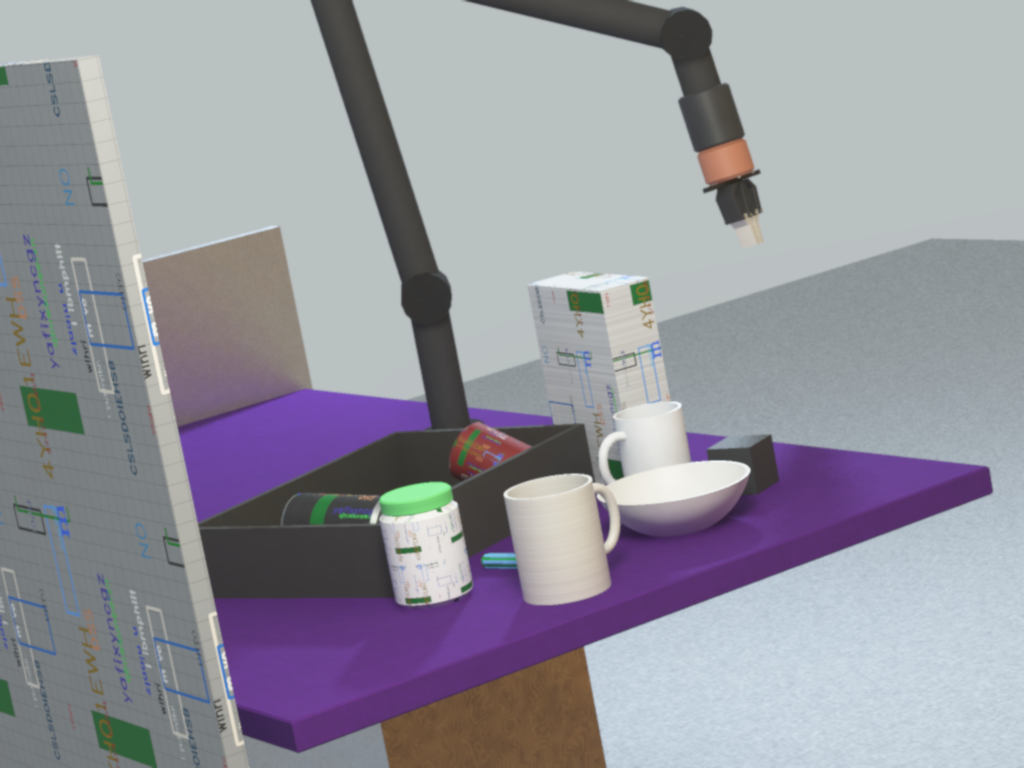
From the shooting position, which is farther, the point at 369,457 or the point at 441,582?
the point at 369,457

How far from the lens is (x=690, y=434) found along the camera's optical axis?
133.38 inches

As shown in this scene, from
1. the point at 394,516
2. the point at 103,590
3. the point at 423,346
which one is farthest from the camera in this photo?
the point at 423,346

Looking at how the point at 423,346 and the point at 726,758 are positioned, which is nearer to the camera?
the point at 423,346

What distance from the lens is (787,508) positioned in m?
2.961

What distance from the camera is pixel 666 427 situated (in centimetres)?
306.7

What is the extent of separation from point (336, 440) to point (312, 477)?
543 millimetres

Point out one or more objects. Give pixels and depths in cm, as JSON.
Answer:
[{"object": "box", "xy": [598, 352], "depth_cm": 314.8}, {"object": "mug", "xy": [561, 538], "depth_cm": 275.1}]

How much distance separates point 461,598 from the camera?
2.847m

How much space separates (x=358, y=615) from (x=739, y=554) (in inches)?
14.83

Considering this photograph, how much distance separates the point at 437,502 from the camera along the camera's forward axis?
282.2 centimetres

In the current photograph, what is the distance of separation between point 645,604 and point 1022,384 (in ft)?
14.344

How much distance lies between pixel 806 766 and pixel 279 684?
2056 millimetres

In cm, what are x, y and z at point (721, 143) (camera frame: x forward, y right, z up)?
(345.0, 24.7, 28.4)

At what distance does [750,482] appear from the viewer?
119.79 inches

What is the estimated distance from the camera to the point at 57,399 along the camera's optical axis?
2.601 meters

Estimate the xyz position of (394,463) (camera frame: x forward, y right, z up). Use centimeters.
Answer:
(332.2, -13.3, -9.0)

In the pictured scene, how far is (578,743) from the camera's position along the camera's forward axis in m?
4.584
